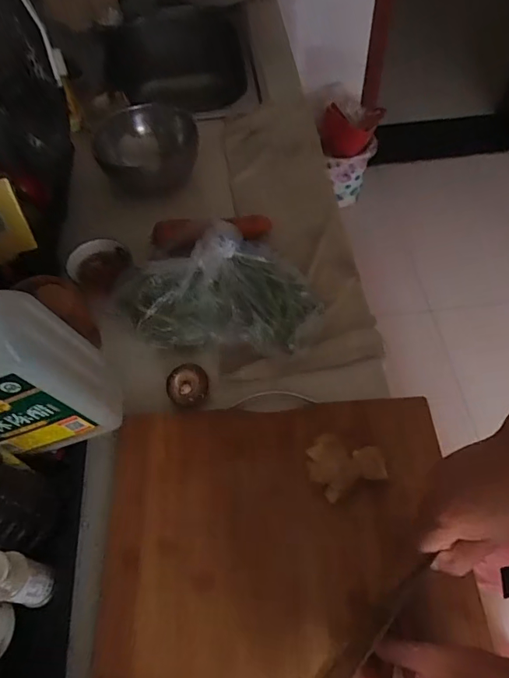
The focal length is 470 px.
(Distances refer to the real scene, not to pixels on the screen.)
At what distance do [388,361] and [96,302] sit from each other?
1.347 m

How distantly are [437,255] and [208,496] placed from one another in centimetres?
158.5

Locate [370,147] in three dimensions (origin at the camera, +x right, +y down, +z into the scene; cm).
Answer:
(47.8, -78.9, 191.4)

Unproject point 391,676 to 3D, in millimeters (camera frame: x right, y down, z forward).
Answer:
(118, 291, 402)

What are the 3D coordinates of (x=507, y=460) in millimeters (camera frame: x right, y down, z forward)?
(203, 98, 374)

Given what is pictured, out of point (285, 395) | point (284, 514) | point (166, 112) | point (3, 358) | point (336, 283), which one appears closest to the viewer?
point (3, 358)

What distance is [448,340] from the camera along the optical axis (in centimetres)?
175.1

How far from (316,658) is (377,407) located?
0.837 ft

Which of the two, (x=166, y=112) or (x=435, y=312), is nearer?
(x=166, y=112)

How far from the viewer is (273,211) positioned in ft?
2.995

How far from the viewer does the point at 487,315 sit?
1.756 metres

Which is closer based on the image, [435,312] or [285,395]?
[285,395]

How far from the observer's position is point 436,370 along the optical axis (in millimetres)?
1756

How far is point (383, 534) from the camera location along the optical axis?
472mm

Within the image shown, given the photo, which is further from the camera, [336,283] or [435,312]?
[435,312]

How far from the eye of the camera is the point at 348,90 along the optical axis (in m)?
2.284

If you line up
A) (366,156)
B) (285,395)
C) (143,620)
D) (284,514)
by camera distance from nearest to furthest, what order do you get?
(143,620) → (284,514) → (285,395) → (366,156)

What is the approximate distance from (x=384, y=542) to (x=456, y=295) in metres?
1.484

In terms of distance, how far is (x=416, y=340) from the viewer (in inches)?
68.82

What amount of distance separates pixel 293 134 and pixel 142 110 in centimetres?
31.0

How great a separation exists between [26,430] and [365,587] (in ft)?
1.199

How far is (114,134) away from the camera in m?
0.765

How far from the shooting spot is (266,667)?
416mm
